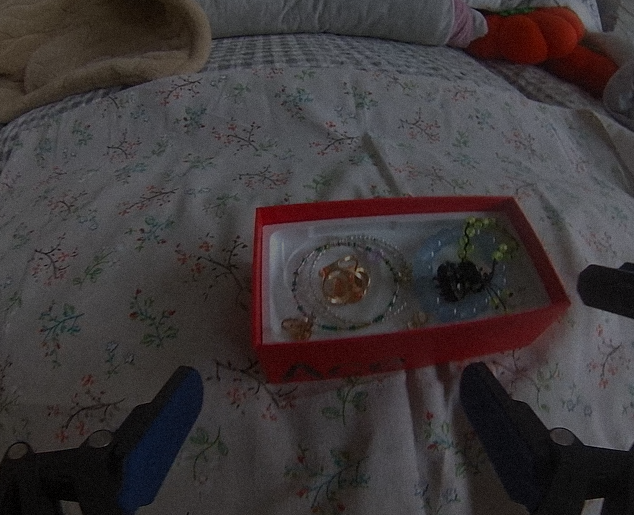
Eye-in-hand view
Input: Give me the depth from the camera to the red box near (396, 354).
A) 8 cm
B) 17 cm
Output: B
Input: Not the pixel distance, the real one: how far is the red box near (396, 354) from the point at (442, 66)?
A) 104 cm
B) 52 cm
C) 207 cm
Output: B
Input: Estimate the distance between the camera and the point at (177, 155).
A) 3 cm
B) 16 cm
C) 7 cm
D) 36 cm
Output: D
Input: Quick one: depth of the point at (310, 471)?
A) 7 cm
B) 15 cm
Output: B
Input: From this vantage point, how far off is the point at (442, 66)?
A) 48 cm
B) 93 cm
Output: A
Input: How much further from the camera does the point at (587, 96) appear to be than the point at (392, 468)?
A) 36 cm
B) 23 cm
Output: A
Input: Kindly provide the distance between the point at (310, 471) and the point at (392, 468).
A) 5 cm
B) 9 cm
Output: A
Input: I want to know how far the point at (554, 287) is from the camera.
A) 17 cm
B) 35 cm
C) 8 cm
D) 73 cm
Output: A
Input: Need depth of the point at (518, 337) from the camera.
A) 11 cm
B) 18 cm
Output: B
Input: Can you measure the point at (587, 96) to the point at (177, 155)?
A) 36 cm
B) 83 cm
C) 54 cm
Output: B
